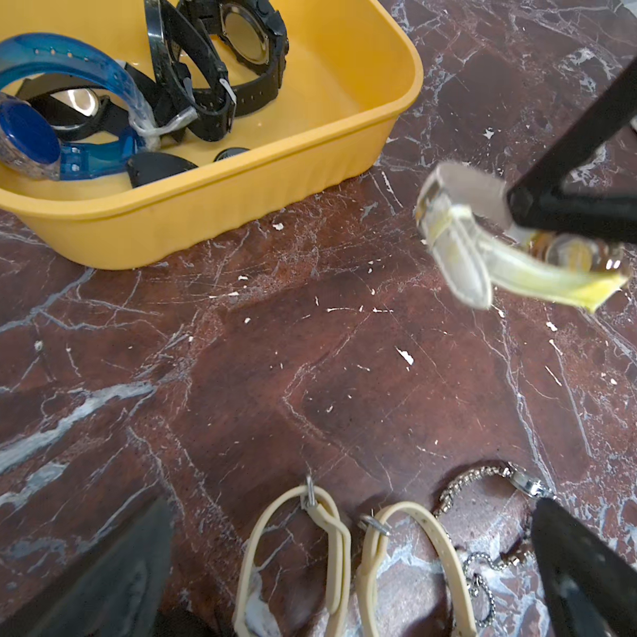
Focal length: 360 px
Q1. If an outpainting tool extended the scene outward past the translucent blue plastic watch at (7,122), away from the black round-faced watch at (248,25), which border would grow, right or left?
a. left b. right
A1. a.

Q2. Sweeping the translucent blue plastic watch at (7,122) away from the black round-faced watch at (248,25) means moving it which way in the image, right or left?
a. right b. left
A2. b.

Q3. A scanner reads this picture one horizontal line at a time, beginning with the top line. Which of the translucent blue plastic watch at (7,122) or the black round-faced watch at (248,25) does it reach first?
a. the black round-faced watch b. the translucent blue plastic watch
A3. a.

Q4. In a top-to-bottom list of what's in the photo, would the black round-faced watch at (248,25) be placed ahead of the translucent blue plastic watch at (7,122)?
a. yes b. no
A4. a.

